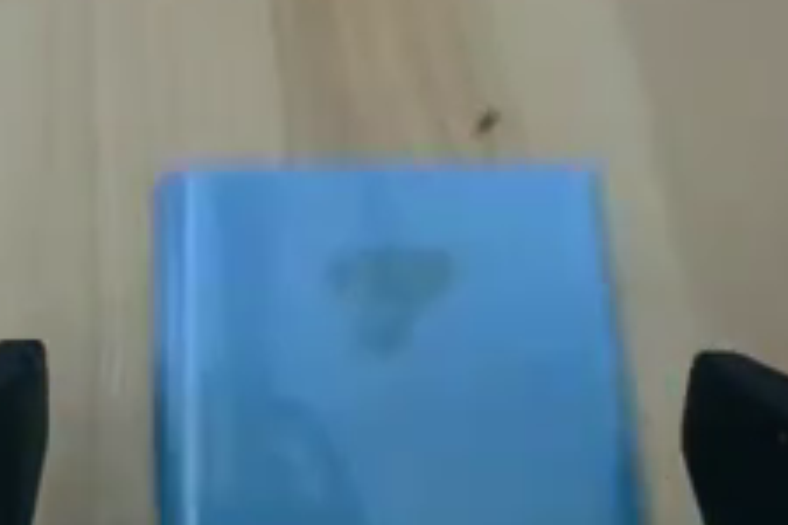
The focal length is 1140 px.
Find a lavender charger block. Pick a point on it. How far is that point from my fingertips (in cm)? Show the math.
Where the fingertips would meet: pixel (360, 394), depth ≈ 11.0 cm
Lavender charger block: pixel (411, 474), depth ≈ 10.2 cm
Ahead = object depth − fingertip depth = 10.2 − 11.0 = -0.8 cm
Right of the fingertips ≈ 0.4 cm
Down from the fingertips ≈ 0.6 cm
Distance = √(ahead² + right² + down²) = √((-0.8)² + 0.4² + 0.6²) = 1.1 cm
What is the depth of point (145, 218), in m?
0.140
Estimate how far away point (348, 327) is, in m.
0.107
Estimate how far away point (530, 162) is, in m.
0.146
